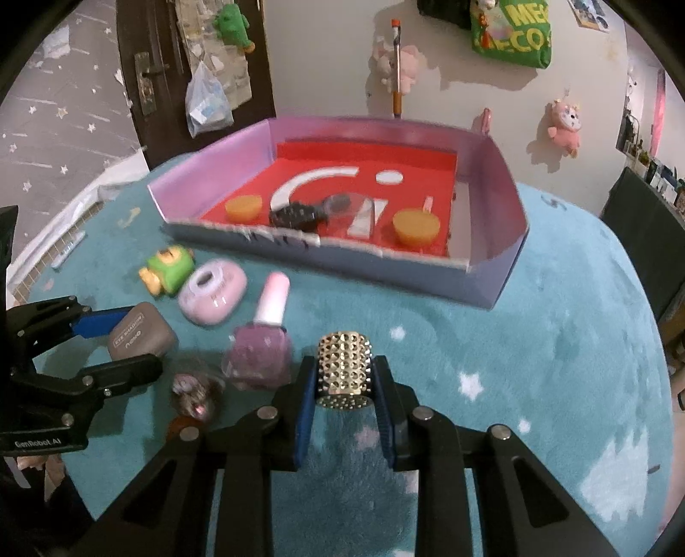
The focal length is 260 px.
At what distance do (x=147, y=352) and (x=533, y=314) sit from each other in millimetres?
253

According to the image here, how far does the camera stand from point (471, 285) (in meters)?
0.14

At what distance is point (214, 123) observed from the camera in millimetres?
749

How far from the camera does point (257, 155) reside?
0.32 m

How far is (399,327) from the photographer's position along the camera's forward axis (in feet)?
0.51

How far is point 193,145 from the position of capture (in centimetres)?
78.7

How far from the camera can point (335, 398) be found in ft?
0.34

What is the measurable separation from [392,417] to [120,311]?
187 millimetres

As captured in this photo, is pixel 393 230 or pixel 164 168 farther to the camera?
pixel 164 168

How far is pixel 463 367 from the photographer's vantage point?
135 mm

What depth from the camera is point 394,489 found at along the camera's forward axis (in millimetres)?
96

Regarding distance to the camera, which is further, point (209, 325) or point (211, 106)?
point (211, 106)

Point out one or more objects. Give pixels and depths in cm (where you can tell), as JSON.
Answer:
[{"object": "red floor", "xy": [328, 191]}, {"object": "pink round case", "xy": [212, 291], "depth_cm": 15.5}, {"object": "purple nail polish bottle", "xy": [262, 347], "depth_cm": 13.1}, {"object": "table", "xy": [557, 342], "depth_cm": 13.5}, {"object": "gold studded cylinder", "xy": [343, 367], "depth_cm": 10.4}]

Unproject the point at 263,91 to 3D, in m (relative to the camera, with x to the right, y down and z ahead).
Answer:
(-0.405, -1.051, 0.995)

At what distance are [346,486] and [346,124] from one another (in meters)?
0.37

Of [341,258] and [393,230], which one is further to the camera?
[393,230]

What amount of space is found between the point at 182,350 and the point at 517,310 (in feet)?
0.77

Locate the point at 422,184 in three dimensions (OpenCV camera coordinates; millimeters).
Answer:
(90, -128, 268)
